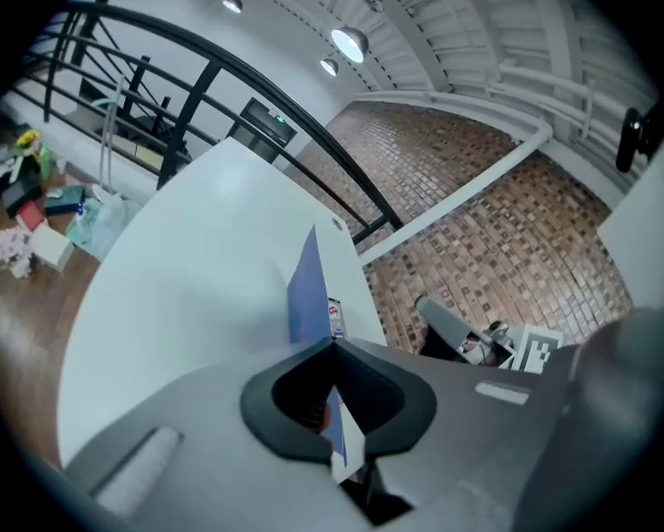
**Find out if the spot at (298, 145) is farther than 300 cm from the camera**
Yes

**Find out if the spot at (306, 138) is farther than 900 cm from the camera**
No

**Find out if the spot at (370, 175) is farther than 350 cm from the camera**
No

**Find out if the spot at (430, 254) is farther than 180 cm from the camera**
No

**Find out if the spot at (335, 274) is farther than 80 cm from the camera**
No

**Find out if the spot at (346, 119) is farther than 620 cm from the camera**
No

